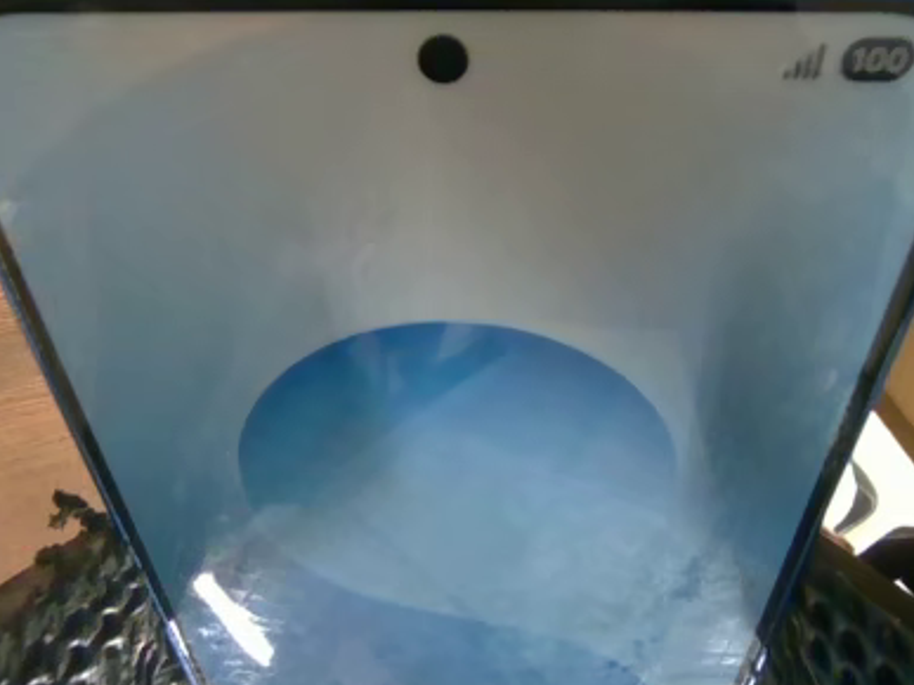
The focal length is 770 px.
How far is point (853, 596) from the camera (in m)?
0.082
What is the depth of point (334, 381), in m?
0.071
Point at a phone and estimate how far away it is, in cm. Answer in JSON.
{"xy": [461, 227], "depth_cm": 6.1}
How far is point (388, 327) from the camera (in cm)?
6.7
